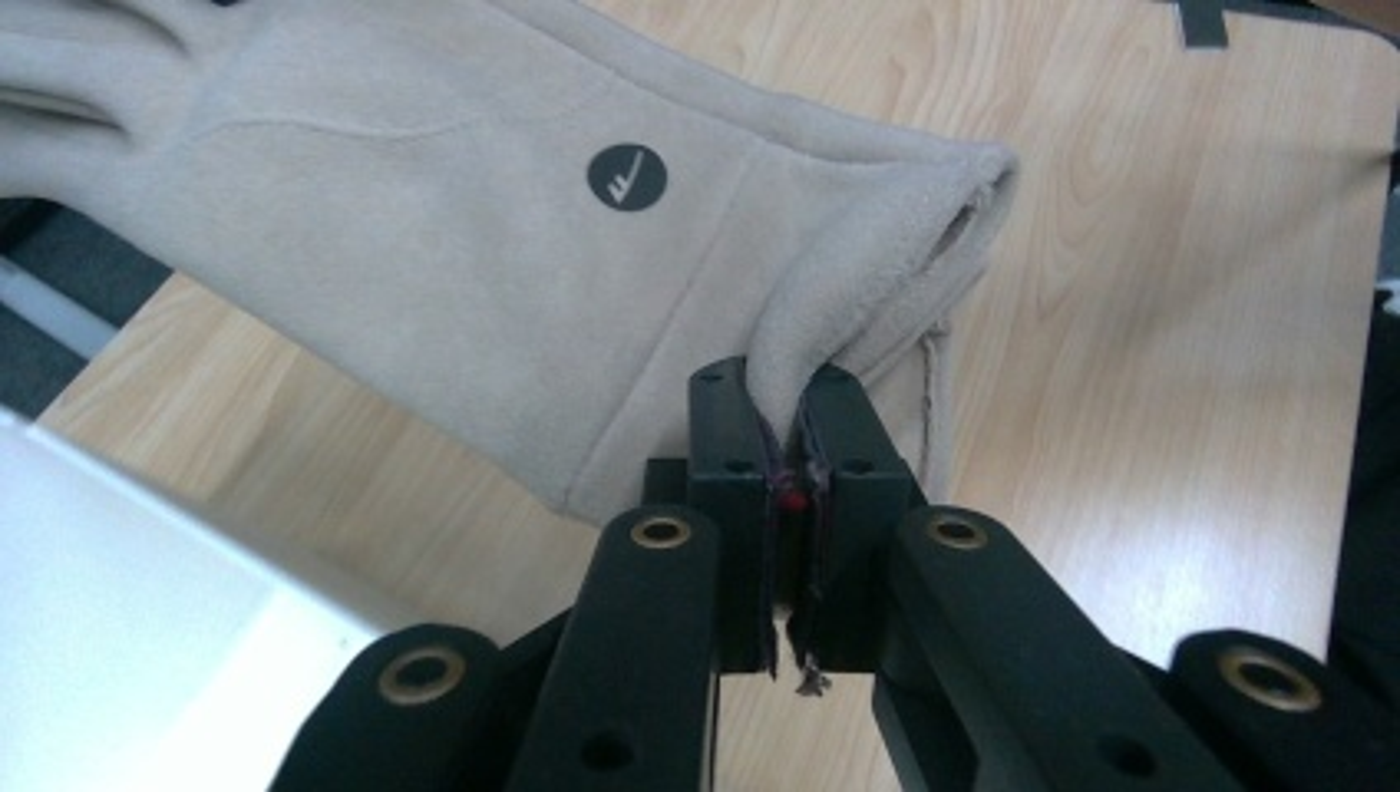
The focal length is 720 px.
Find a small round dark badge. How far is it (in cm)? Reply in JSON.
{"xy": [625, 169], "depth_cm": 16.5}
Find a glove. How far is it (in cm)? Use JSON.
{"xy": [523, 212], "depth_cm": 16.1}
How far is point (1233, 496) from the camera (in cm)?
28.5
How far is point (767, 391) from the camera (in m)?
0.110
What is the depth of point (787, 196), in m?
0.155
